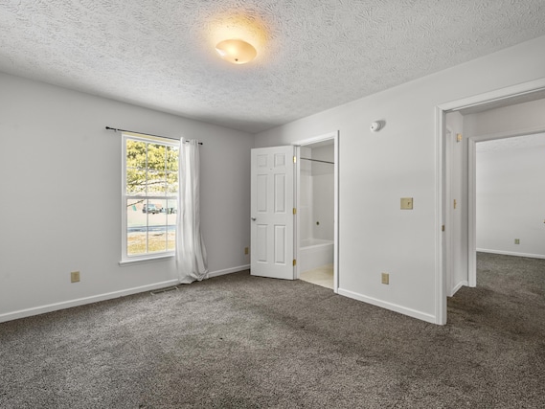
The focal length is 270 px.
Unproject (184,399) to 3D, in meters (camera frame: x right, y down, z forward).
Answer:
(-0.52, 1.15, 1.58)

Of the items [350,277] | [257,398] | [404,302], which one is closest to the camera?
[257,398]

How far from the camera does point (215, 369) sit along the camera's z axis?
1.88 meters

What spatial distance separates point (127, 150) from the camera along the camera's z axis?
3.57 metres

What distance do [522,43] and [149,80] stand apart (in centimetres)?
336

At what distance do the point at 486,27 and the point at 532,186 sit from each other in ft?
18.7

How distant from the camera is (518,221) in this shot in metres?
5.89

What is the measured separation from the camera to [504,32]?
196 cm

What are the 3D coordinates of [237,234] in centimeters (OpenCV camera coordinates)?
(-62, 52, 471)

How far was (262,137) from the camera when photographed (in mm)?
4825

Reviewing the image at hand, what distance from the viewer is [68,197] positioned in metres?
3.07

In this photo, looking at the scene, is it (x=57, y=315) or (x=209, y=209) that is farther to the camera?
(x=209, y=209)

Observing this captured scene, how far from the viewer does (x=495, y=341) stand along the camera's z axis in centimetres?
218

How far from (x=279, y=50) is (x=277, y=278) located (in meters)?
3.14

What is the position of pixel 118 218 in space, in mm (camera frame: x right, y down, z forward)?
(-1945, 183, 3421)

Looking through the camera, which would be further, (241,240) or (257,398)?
(241,240)

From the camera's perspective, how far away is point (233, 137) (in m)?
4.66

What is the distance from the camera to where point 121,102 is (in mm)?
3445

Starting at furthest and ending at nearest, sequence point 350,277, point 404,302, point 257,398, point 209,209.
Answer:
point 209,209
point 350,277
point 404,302
point 257,398

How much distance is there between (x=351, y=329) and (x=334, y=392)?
0.91 meters

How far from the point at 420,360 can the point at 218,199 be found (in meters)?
3.43

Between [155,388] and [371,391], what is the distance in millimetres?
1340

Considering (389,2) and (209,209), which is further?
(209,209)
